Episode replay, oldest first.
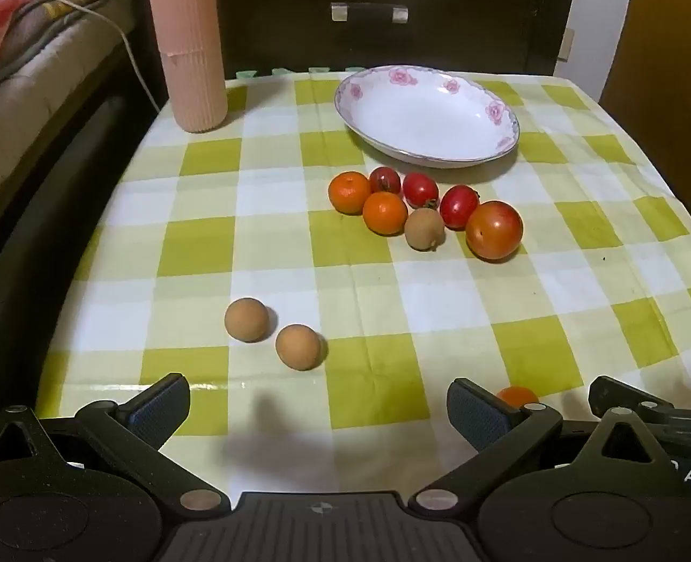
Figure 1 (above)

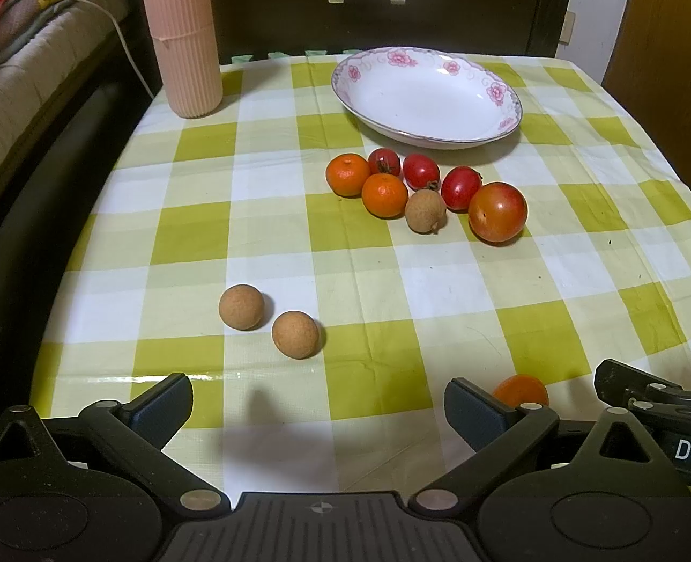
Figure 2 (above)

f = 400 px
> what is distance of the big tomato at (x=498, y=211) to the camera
~25.1 cm
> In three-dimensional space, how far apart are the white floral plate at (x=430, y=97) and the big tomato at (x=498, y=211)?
~18.6 cm
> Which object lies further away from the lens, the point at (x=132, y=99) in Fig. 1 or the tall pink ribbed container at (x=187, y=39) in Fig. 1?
The point at (x=132, y=99) in Fig. 1
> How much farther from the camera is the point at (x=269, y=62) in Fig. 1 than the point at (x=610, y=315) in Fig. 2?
20.7 cm
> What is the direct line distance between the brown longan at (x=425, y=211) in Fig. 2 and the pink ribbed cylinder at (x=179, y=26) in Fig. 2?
~25.6 cm
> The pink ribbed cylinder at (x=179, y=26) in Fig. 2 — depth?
~26.9 cm
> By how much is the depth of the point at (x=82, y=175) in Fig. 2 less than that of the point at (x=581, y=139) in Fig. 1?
10.6 cm
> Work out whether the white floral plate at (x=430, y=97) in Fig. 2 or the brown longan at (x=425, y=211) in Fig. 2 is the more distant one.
The white floral plate
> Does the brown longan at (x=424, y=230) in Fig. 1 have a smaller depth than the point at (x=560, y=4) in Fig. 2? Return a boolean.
True
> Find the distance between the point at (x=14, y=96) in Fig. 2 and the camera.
~19.0 cm
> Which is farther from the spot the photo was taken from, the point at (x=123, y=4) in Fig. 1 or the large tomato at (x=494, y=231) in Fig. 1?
The point at (x=123, y=4) in Fig. 1
